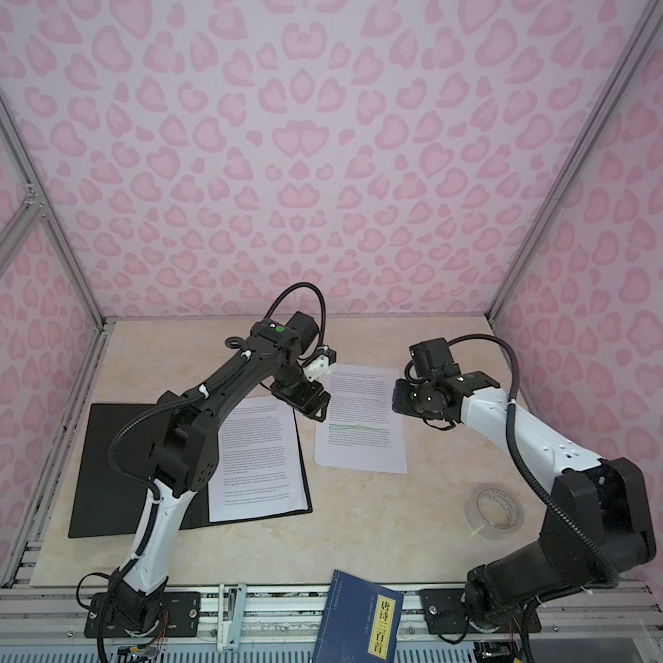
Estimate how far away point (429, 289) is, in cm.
120.1
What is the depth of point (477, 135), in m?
0.882
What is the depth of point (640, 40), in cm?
73.1
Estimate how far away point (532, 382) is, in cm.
111.5
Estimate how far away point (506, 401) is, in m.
0.586
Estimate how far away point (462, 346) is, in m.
0.792
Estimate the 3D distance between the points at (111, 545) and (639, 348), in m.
1.108
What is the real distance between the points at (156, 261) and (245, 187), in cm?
31.8
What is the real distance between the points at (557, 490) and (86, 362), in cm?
112.0
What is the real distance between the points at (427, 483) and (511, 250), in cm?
65.9
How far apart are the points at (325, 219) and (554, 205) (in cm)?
53.4
